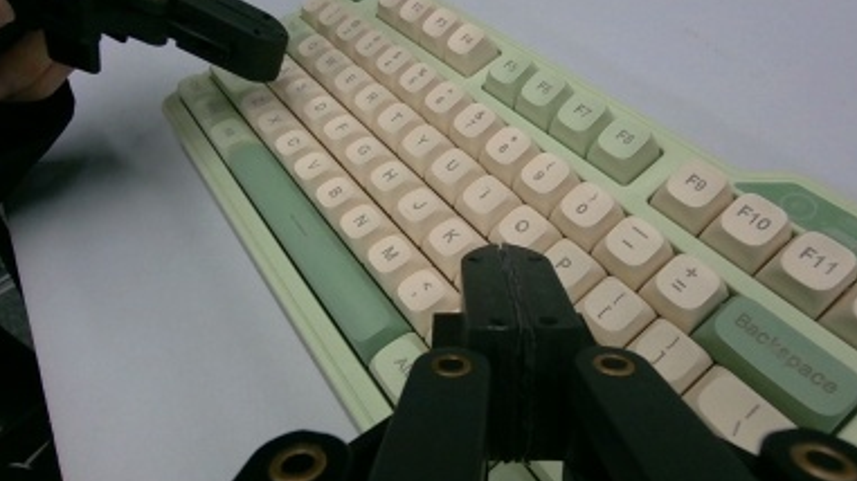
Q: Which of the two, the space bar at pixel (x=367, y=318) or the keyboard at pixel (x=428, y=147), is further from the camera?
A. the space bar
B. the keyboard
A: B
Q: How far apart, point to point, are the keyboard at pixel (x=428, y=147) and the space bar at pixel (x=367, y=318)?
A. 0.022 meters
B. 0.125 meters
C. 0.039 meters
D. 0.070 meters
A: D
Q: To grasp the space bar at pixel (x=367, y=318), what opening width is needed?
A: 0.017 meters.
